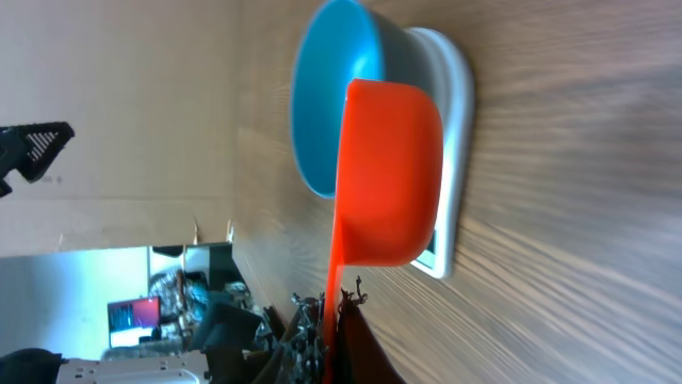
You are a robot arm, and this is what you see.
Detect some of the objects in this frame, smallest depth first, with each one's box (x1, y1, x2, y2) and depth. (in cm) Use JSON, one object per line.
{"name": "white kitchen scale", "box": [406, 28, 474, 278], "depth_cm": 27.3}
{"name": "blue bowl", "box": [290, 0, 426, 197], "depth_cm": 33.2}
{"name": "computer monitor", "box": [108, 297, 160, 348], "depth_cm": 281.2}

